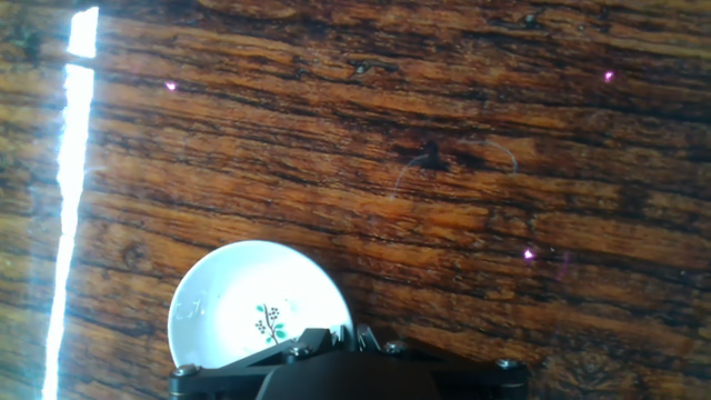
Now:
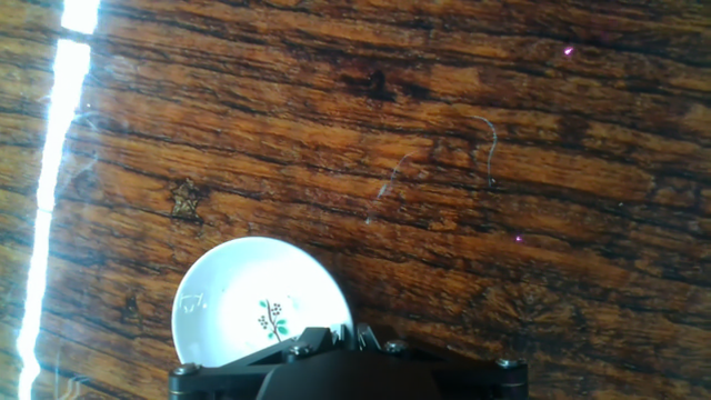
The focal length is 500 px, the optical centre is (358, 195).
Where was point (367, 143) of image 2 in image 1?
[420, 213]
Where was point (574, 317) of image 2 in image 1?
[637, 385]
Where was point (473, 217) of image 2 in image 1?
[532, 286]
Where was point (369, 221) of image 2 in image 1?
[423, 290]
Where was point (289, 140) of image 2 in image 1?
[340, 210]
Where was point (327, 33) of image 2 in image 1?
[379, 105]
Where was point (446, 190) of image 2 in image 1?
[502, 259]
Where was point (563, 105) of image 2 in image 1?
[623, 174]
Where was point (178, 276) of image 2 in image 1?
hidden
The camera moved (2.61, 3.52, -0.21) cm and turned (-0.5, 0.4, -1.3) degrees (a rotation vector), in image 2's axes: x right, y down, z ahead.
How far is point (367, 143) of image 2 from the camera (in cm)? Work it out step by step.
In image 1: (420, 213)
Lens distortion: small
Without the rotation = (420, 213) rotated by (0.5, -0.4, 1.3) degrees = (416, 210)
Shift in y = 210 - 143 = 67 px
Pixels from centre = 210 - 195 = 15 px
Depth = (focal length · move down - pixels from centre · move ahead) / shift = (500 · 3.52 - 15 · (-0.21)) / 67 = (1760 - (-3.15)) / 67 = 1763.15 / 67 = 26.3 cm
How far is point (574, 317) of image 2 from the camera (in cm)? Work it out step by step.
In image 1: (637, 385)
Lens distortion: small
Without the rotation = (637, 385) rotated by (0.5, -0.4, 1.3) degrees = (627, 385)
Shift in y = 385 - 317 = 68 px
Pixels from centre = 385 - 195 = 190 px
Depth = (focal length · move down - pixels from centre · move ahead) / shift = (500 · 3.52 - 190 · (-0.21)) / 68 = (1760 - (-39.9)) / 68 = 1799.9 / 68 = 26.5 cm
